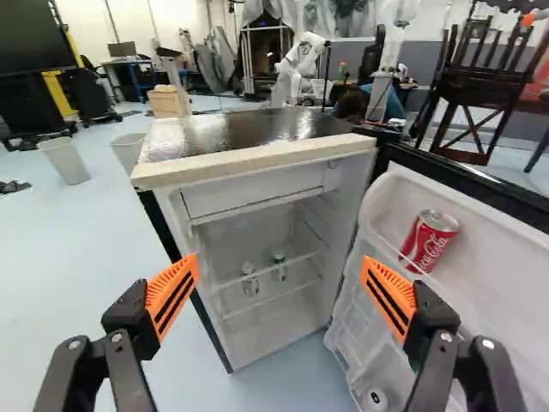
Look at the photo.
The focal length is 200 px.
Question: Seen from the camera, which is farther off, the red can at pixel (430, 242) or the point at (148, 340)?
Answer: The red can at pixel (430, 242) lies farther out.

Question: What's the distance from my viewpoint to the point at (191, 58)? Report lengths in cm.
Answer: 643.1cm or so.

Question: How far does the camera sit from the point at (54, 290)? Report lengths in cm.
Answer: 96.8cm from the camera.

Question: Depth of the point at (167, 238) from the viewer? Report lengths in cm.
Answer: 35.8cm, roughly.

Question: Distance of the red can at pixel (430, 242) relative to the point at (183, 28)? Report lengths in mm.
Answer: Roughly 8529mm.

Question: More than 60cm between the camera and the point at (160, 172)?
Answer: No

